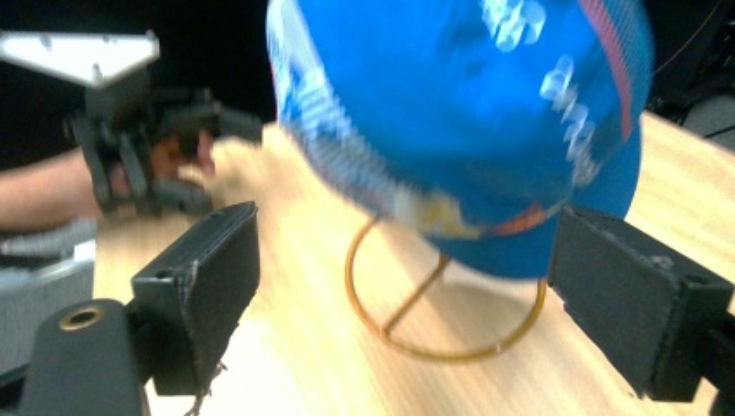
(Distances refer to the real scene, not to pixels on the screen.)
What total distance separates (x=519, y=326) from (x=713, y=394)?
113 mm

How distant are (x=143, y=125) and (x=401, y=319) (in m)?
0.25

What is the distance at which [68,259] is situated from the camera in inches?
46.95

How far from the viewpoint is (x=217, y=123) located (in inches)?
13.42

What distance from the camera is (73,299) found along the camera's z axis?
1124 millimetres

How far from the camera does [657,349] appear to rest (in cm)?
6.5

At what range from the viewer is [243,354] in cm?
27.6

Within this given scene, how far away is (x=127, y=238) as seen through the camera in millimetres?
372

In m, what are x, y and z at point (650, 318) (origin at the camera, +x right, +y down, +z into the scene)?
(0.050, 0.020, 0.066)

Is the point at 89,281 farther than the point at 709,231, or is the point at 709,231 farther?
the point at 89,281

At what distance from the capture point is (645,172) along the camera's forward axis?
0.37 m

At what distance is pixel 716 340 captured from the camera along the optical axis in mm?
61

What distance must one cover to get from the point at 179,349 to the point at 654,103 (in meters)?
1.76

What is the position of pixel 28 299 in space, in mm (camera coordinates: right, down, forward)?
(-1022, 276, 1131)

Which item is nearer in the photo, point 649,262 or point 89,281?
point 649,262

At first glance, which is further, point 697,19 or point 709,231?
point 697,19

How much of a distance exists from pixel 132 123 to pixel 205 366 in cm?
28.7
